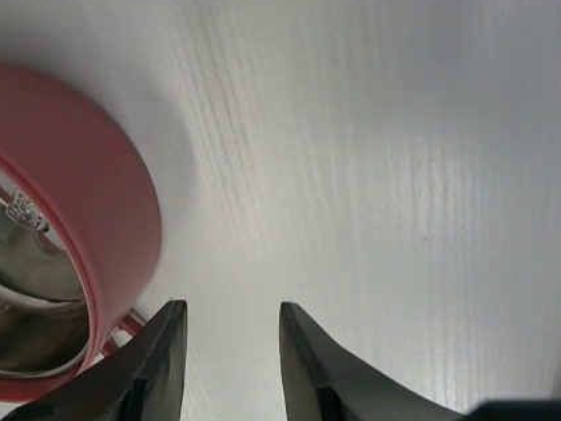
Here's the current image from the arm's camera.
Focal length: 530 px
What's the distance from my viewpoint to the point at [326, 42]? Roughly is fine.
The point at [326, 42] lies at roughly 0.20 meters from the camera.
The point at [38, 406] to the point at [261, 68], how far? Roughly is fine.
The point at [38, 406] and the point at [261, 68] sit about 0.16 meters from each other.
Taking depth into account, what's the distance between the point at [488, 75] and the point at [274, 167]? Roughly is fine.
The distance of the point at [488, 75] from the point at [274, 167] is about 0.09 meters.
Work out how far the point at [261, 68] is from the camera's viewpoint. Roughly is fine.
The distance between the lens and the point at [261, 68] is 0.21 meters.
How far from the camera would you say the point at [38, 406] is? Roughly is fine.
Relative to the camera, the point at [38, 406] sits at a depth of 0.07 meters.
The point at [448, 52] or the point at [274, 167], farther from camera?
Of the point at [448, 52] and the point at [274, 167], the one with the larger depth is the point at [274, 167].
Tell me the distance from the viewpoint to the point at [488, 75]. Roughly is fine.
From the look of it, the point at [488, 75] is 0.19 meters from the camera.
